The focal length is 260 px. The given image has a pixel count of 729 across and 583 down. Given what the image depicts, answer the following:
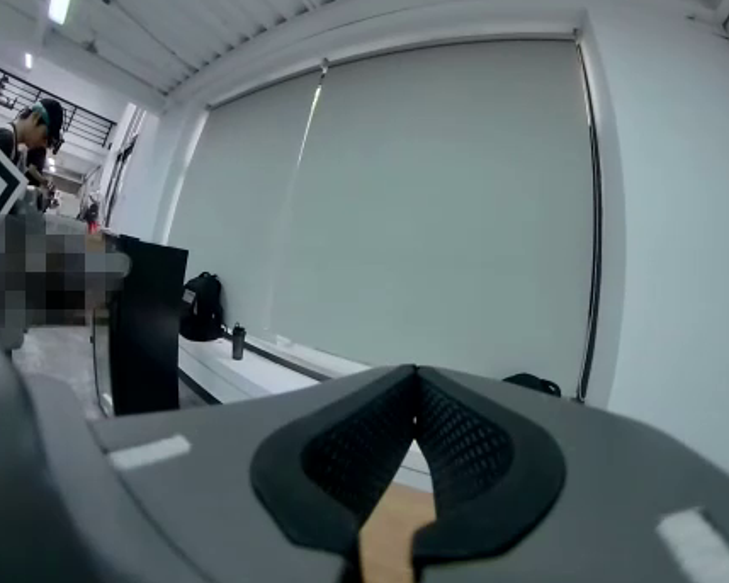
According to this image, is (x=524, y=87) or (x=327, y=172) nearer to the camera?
(x=524, y=87)

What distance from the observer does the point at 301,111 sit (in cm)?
157.9

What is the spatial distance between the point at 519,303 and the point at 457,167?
27.51 inches

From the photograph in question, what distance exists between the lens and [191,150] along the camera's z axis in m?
2.377

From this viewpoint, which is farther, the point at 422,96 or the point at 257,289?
the point at 257,289

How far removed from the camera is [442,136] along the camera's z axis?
1.093 m

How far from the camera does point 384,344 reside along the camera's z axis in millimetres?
1277

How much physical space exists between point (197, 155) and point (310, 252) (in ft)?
6.646

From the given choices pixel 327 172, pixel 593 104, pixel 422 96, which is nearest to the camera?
pixel 593 104

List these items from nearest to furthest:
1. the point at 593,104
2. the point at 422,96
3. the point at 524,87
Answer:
1. the point at 593,104
2. the point at 524,87
3. the point at 422,96

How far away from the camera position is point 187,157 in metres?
2.380

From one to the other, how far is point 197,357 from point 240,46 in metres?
2.611

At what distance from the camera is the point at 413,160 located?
117.2 cm

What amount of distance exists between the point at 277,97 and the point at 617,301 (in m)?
2.545

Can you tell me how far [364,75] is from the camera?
1319 millimetres

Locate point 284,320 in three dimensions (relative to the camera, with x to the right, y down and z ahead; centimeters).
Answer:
(-48.7, 18.1, 159.7)

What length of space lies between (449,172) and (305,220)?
887 mm

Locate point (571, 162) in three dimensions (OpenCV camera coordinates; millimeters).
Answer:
(914, -555, 808)

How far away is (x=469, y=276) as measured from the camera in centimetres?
106.7

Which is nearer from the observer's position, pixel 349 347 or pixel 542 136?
pixel 542 136

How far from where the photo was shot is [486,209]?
39.93 inches

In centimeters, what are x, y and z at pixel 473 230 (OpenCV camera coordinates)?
(48.3, -26.7, 104.9)

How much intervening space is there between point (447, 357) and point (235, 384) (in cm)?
126.0
